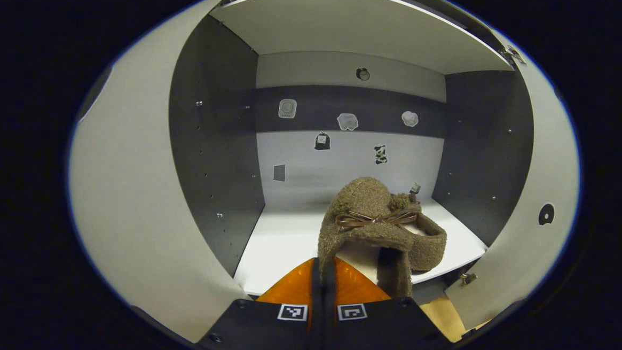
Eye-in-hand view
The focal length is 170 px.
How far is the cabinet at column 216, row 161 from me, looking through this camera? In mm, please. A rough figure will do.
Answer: 221 mm
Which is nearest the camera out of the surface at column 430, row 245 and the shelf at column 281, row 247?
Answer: the surface at column 430, row 245
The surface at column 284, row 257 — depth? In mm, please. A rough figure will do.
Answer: 261 mm
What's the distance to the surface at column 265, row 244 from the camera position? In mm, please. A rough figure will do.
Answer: 296 mm
